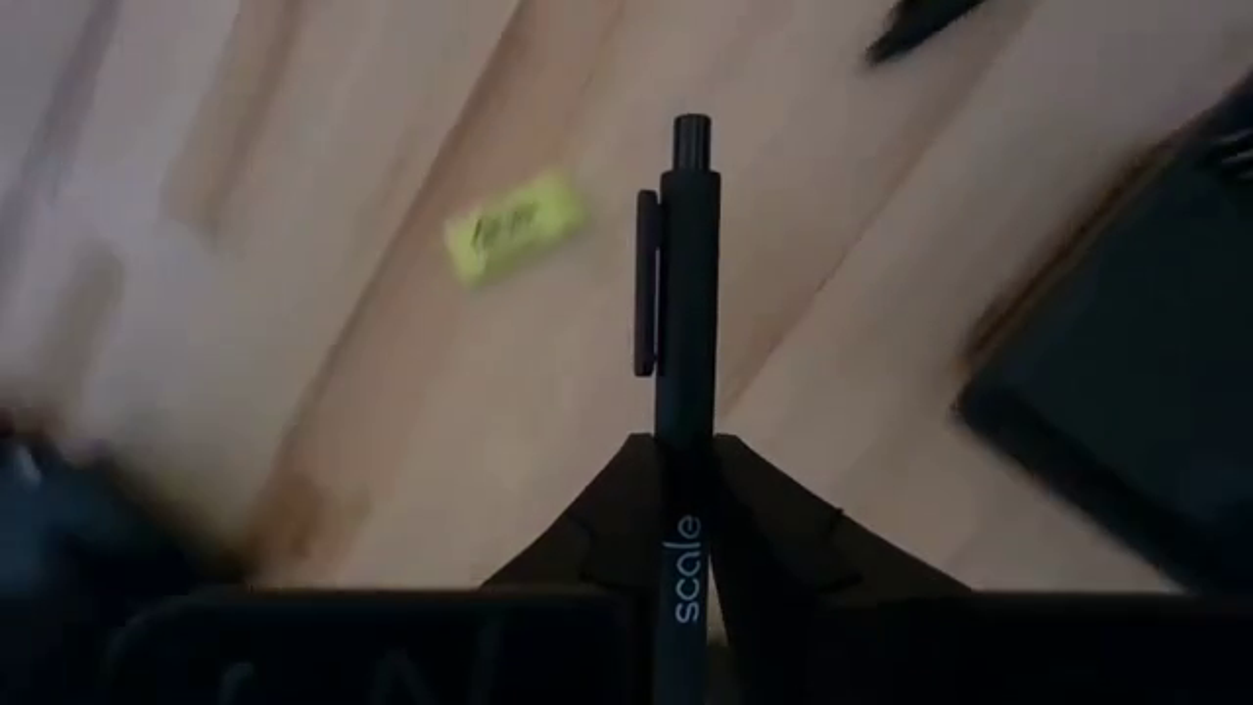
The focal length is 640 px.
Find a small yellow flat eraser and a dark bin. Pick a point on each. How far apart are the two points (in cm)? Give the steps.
Small yellow flat eraser: pixel (517, 224), depth ≈ 22.4 cm
Dark bin: pixel (1146, 382), depth ≈ 20.4 cm
Gap across the image ≈ 21.5 cm
Depth gap = 22.4 − 20.4 = 2.0 cm
Distance = √(gap across the image² + depth gap²) = √(21.5² + 2.0²) = 21.6 cm
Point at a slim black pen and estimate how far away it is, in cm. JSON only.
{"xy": [684, 373], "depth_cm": 9.7}
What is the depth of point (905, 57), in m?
0.198
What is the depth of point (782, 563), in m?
0.065
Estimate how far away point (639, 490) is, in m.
0.081
